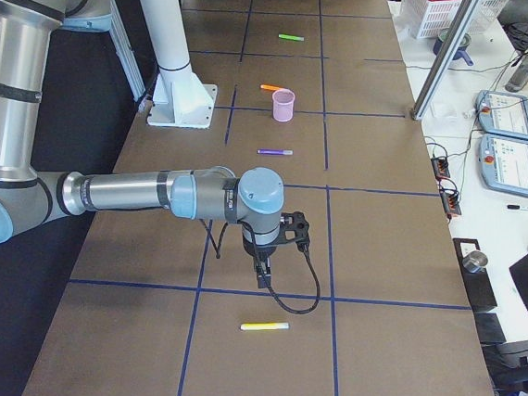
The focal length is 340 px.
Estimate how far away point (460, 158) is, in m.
1.457
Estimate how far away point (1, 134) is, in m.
0.567
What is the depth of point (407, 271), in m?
1.058
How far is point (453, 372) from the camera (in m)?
0.894
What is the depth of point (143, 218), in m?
1.165
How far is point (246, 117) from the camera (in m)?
1.448
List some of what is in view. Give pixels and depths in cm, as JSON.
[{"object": "dark water bottle", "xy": [525, 65], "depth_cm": 164.8}, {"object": "aluminium frame post", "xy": [418, 112], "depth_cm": 141.1}, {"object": "white plastic basket", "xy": [429, 3], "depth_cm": 179.8}]
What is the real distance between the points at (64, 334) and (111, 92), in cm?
93.5
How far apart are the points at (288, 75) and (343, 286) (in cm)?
102.2
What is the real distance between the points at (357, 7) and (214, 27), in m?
0.832
